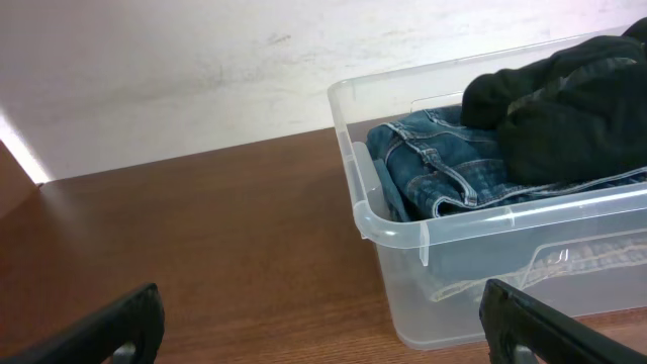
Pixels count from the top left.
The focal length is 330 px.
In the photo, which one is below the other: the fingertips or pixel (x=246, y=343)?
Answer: pixel (x=246, y=343)
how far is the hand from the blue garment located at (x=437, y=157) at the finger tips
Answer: 20.1 centimetres
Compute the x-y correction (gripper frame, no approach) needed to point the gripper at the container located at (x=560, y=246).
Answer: 14.0 centimetres to the right, then 4.5 centimetres down
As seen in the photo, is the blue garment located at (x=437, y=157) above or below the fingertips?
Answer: above
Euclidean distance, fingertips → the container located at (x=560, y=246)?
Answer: 17.0 centimetres
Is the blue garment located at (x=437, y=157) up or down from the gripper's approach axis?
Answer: down
